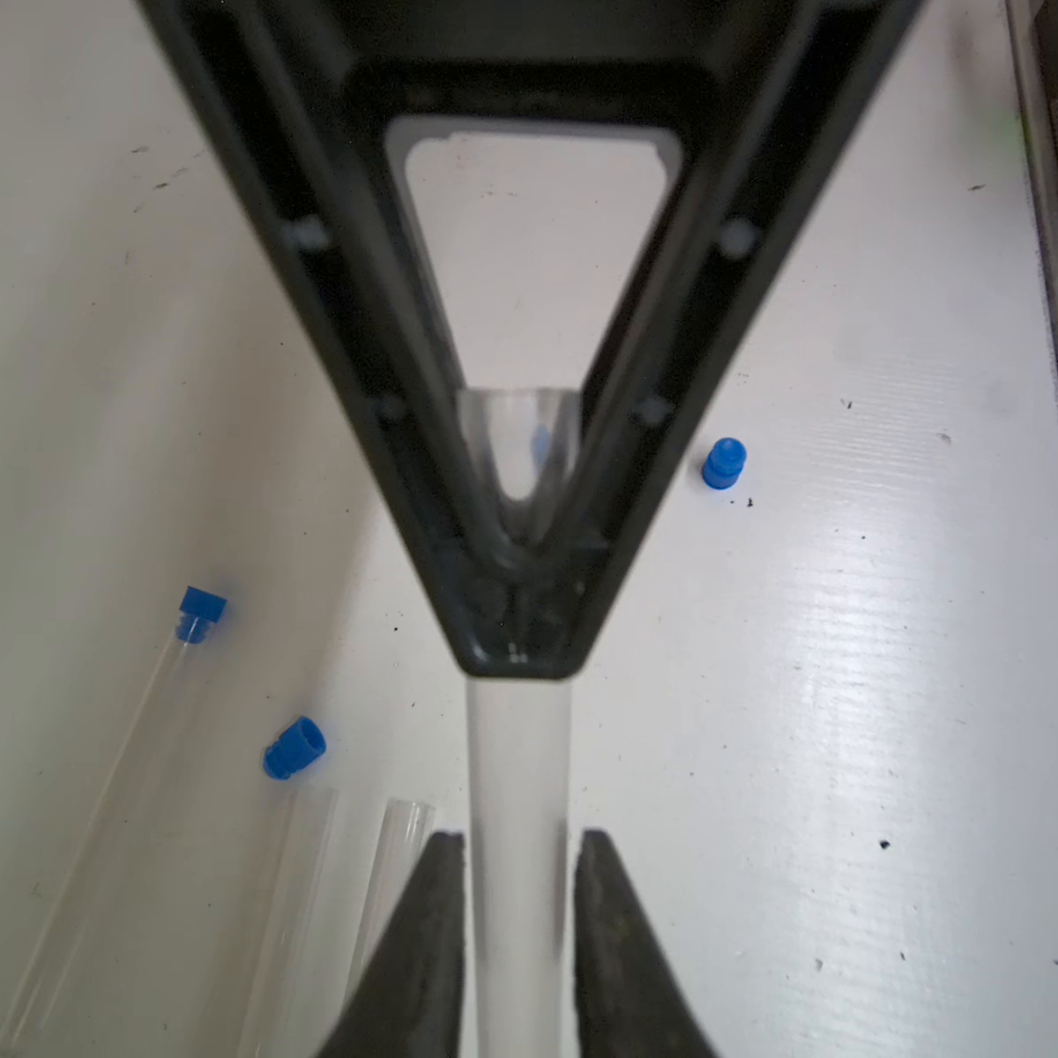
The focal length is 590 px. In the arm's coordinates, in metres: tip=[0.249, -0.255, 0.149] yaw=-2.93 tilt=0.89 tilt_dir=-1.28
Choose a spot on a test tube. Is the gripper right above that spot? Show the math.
Test tube: pixel (161, 711)
Spot straight below the gripper: (558, 833)
Offset right in the image ~ -0.166 m
Offset up in the image ~ 0.044 m
Image right, in the arm's axes = (cos(yaw), sin(yaw)) = (cos(-2.93), sin(-2.93)) = (-0.978, -0.210)
Image up, in the arm's axes = (-sin(yaw), cos(yaw)) = (0.210, -0.978)
Move = offset right * image right + offset up * image up = -0.166 * (-0.978, -0.210) + 0.044 * (0.210, -0.978) = (0.172, -0.008) m
Goal = tip + move = (0.249, -0.255) + (0.172, -0.008) = (0.421, -0.263) m
Distance to move = sqrt(0.172**2 + (-0.008)**2) = 0.172 m
Lined up (within 0.02 m)? 0.172 >= 0.02, so no
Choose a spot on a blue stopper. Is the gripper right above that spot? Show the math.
Blue stopper: pixel (296, 747)
Spot straight below the gripper: (558, 833)
Offset right in the image ~ -0.098 m
Offset up in the image ~ 0.028 m
Image right, in the arm's axes = (cos(yaw), sin(yaw)) = (cos(-2.93), sin(-2.93)) = (-0.978, -0.210)
Image up, in the arm's axes = (-sin(yaw), cos(yaw)) = (0.210, -0.978)
Move = offset right * image right + offset up * image up = -0.098 * (-0.978, -0.210) + 0.028 * (0.210, -0.978) = (0.102, -0.007) m
Goal = tip + move = (0.249, -0.255) + (0.102, -0.007) = (0.351, -0.262) m
Distance to move = sqrt(0.102**2 + (-0.007)**2) = 0.102 m
Lined up (within 0.02 m)? 0.102 >= 0.02, so no
